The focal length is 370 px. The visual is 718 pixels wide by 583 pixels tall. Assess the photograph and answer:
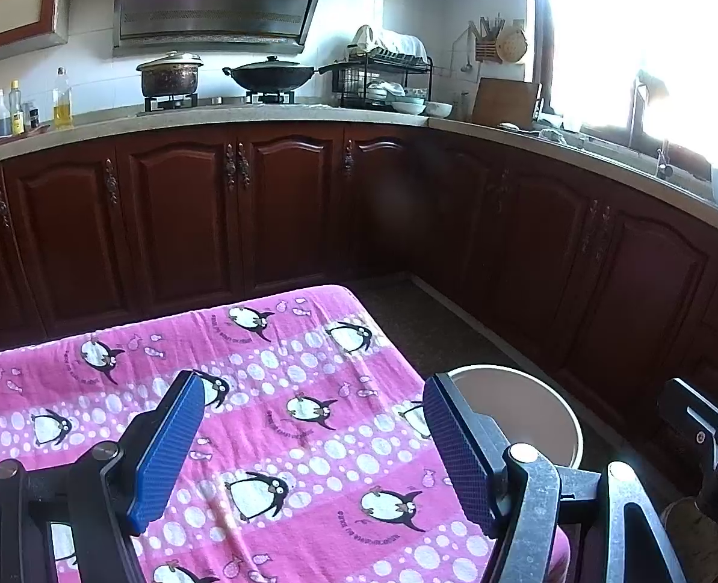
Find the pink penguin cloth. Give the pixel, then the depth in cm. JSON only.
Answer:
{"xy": [210, 437], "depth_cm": 33.6}

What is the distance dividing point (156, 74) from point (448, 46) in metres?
1.69

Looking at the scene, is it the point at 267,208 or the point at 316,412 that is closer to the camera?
the point at 316,412

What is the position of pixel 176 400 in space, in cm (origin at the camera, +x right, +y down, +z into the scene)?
(-5.1, 3.1, 9.3)

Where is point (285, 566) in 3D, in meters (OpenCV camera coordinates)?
(-0.051, 0.218, 0.230)

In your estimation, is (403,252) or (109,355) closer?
(109,355)

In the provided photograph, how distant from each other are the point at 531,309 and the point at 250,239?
1048 mm

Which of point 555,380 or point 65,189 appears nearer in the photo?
point 65,189

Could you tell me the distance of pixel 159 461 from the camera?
7.4cm

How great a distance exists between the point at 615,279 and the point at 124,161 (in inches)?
60.36

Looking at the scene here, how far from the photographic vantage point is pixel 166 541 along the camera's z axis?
0.741ft

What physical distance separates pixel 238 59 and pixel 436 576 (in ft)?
6.10

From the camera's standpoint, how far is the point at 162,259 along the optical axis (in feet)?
3.78

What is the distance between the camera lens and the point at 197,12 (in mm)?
1143

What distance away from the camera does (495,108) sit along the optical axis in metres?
1.70

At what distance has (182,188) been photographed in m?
1.08

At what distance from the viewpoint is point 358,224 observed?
1.53 m

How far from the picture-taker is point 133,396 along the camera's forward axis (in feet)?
1.15
